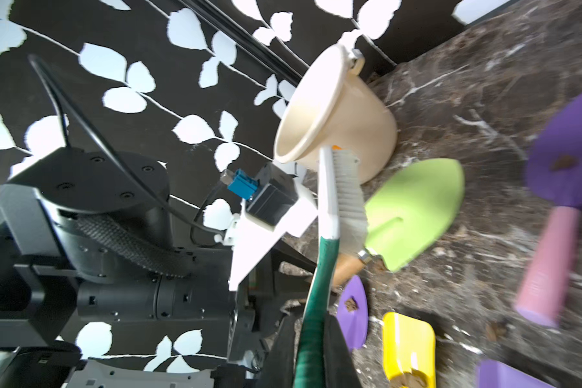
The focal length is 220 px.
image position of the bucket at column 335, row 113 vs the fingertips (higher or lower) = higher
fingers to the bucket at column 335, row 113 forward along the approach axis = 28.4 cm
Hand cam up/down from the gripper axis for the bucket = up
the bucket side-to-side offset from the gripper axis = right 3.9 cm
